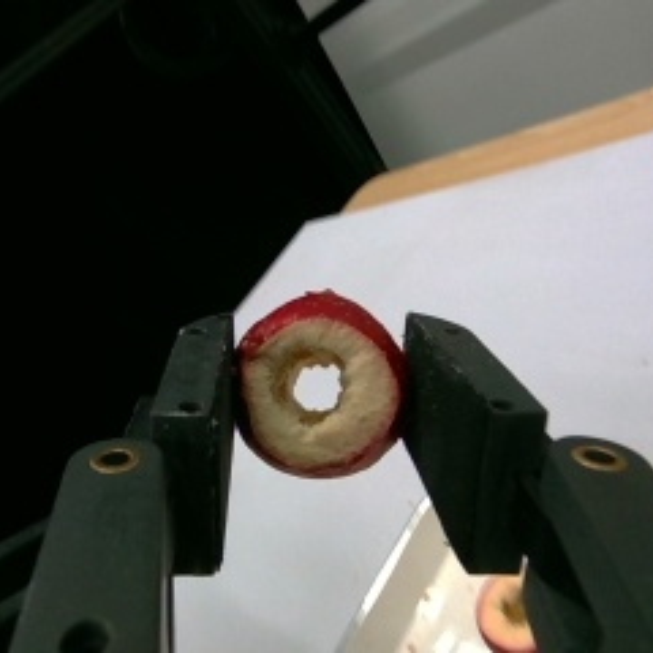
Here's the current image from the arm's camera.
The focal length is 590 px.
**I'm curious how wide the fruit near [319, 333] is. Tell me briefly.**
The width of the fruit near [319, 333] is 0.9 in.

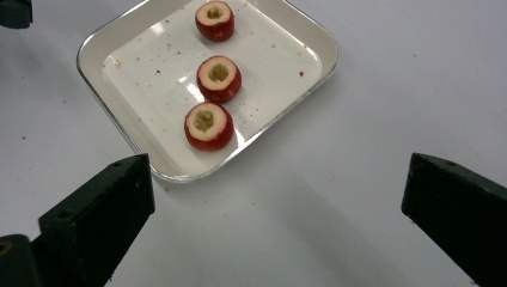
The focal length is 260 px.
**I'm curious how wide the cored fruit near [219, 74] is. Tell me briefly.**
The width of the cored fruit near [219, 74] is 1.2 in.

